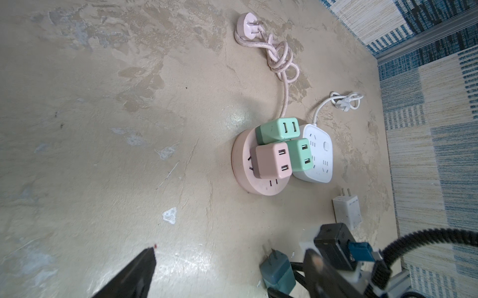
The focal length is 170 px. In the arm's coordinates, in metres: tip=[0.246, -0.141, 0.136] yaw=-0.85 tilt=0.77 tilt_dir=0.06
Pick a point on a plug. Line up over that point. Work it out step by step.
Plug: at (281, 129)
Going straight down, the gripper lands at: (173, 200)
Error right in the image ≈ 0.110 m
Error up in the image ≈ 0.080 m
Image right, in the arm's axes = (cos(yaw), sin(yaw)) = (cos(-0.85), sin(-0.85)) = (0.660, -0.751)
Image up, in the arm's axes = (-sin(yaw), cos(yaw)) = (0.751, 0.660)
Move = error right × image right + error up × image up = 0.110 × (0.660, -0.751) + 0.080 × (0.751, 0.660) = (0.133, -0.030) m
New position = tip + move = (0.246, -0.141) + (0.133, -0.030) = (0.379, -0.171) m
Distance to move = √(0.133² + (-0.030)²) = 0.136 m
Already lined up (within 0.02 m)? 0.136 ≥ 0.02, so no
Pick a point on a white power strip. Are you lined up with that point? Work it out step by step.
White power strip: at (319, 174)
Going straight down, the gripper lands at: (173, 200)
Error right in the image ≈ 0.256 m
Error up in the image ≈ 0.023 m
Image right, in the arm's axes = (cos(yaw), sin(yaw)) = (cos(-0.85), sin(-0.85)) = (0.660, -0.751)
Image up, in the arm's axes = (-sin(yaw), cos(yaw)) = (0.751, 0.660)
Move = error right × image right + error up × image up = 0.256 × (0.660, -0.751) + 0.023 × (0.751, 0.660) = (0.186, -0.177) m
New position = tip + move = (0.246, -0.141) + (0.186, -0.177) = (0.432, -0.318) m
Distance to move = √(0.186² + (-0.177)²) = 0.257 m
Lined up (within 0.02 m)? 0.257 ≥ 0.02, so no
